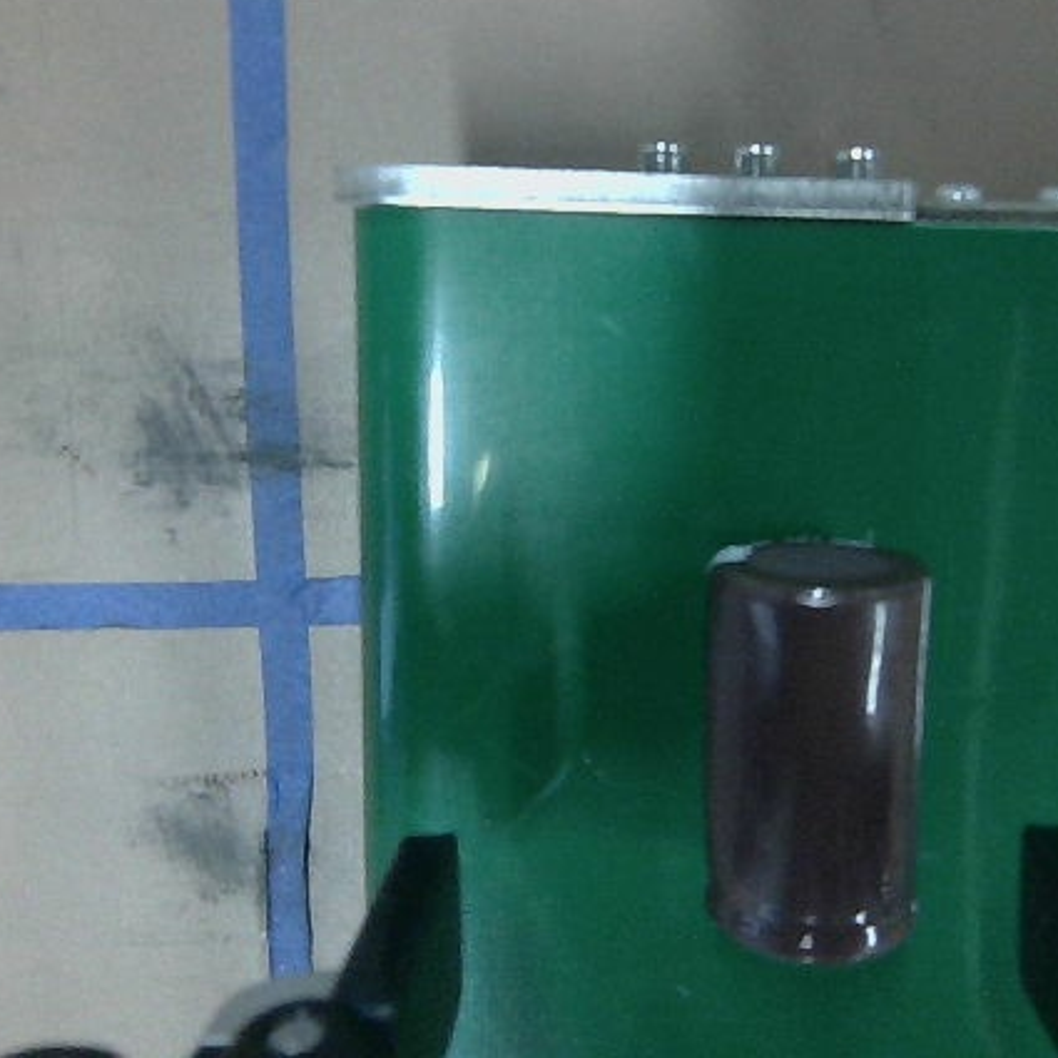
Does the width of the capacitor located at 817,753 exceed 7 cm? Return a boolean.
false
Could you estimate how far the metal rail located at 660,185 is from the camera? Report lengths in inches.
6.4 in
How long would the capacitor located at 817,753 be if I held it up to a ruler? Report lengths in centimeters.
6.2 cm
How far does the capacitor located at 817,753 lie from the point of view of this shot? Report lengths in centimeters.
16.5 cm
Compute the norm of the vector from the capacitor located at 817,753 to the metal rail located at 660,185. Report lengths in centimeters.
8.4 cm
